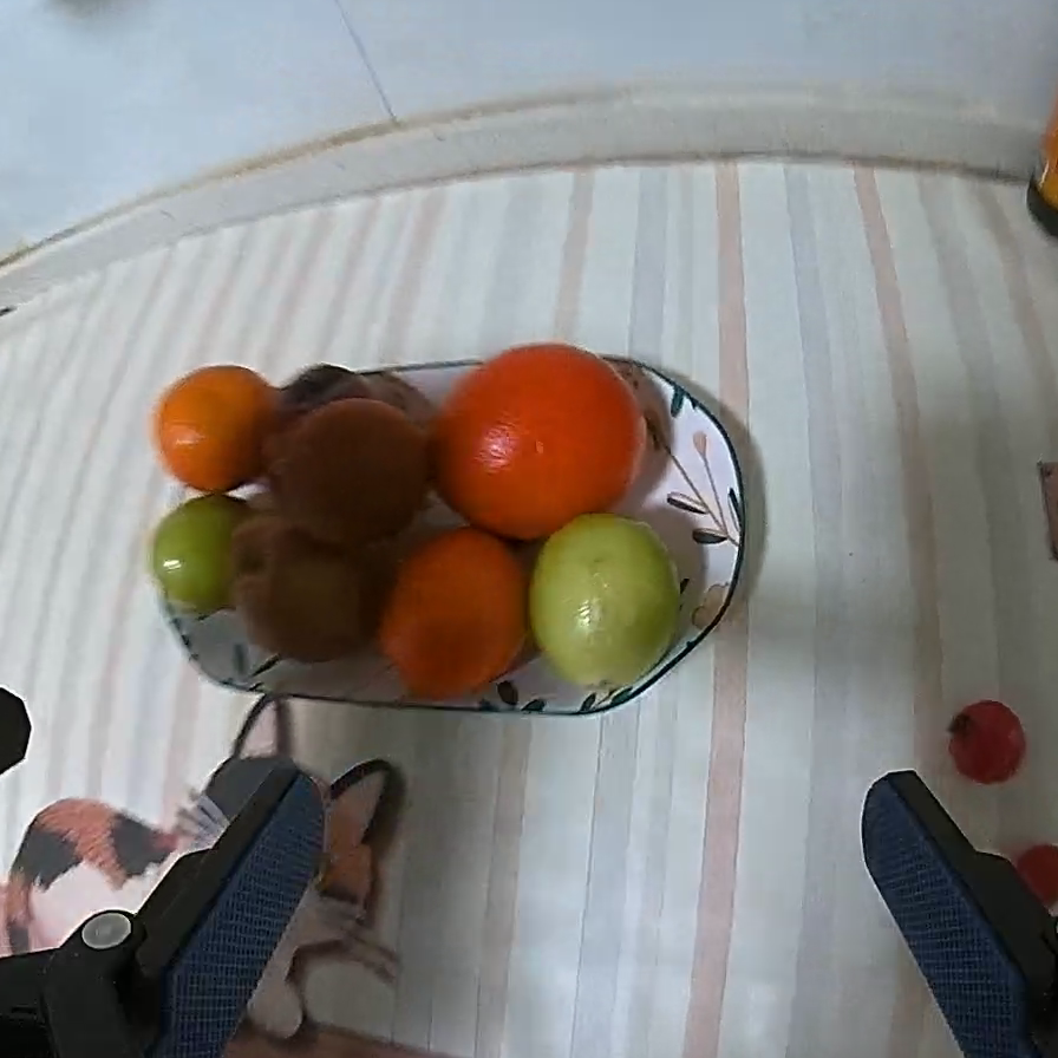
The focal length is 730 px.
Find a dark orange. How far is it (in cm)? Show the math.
Position in the image: (539, 438)
Opposite edges: (436, 481), (634, 398)
Span in pixels = sqrt((634 - 436)^2 + (481 - 398)^2) = 215 px
Actual span ≈ 7.9 cm
Depth = focal length * actual span / span in pixels = 730 * 7.9 / 215 = 26.8 cm
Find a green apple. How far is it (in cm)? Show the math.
Position in the image: (605, 588)
Opposite edges: (603, 514), (603, 685)
Span in pixels = 685 - 514 = 171 px
Actual span ≈ 5.9 cm
Depth = focal length * actual span / span in pixels = 730 * 5.9 / 171 = 25.2 cm
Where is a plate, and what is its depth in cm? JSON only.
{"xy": [690, 487], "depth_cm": 30.3}
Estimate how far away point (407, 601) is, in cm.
25.7
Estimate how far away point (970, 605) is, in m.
0.28
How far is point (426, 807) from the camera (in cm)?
29.3
